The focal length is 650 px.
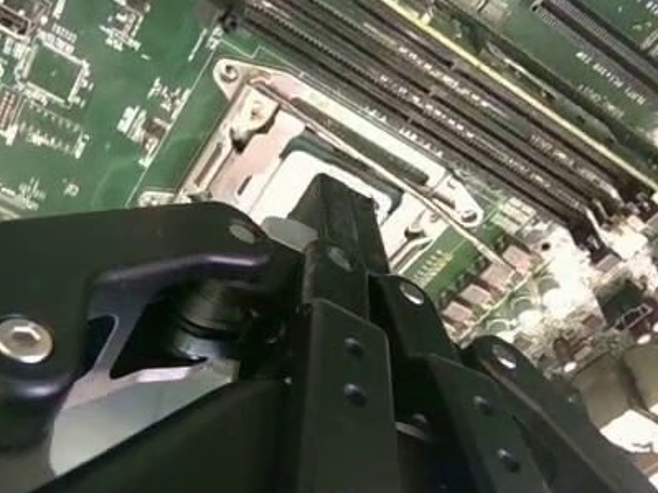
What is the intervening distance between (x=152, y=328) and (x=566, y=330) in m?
0.204

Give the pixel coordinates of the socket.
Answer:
[325, 162]

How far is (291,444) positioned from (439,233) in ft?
0.541

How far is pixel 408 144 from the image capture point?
0.215 m

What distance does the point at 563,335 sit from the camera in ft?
0.882

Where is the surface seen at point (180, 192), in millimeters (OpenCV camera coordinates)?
(-51, -19, 221)

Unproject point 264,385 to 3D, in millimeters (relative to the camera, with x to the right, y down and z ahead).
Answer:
(-9, 19, 87)

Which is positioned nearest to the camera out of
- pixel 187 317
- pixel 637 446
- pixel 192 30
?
pixel 187 317

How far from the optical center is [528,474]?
0.084 m

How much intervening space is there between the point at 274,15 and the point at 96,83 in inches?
2.40

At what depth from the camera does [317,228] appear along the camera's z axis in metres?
0.141

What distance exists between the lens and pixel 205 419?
0.251 feet

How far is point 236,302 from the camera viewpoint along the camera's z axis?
0.109 m

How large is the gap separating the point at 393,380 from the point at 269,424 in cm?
3.2

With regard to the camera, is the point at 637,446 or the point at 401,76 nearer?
the point at 401,76

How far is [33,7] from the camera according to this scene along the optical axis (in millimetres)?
186

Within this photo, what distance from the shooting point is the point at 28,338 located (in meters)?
0.069

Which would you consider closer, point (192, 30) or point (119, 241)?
point (119, 241)
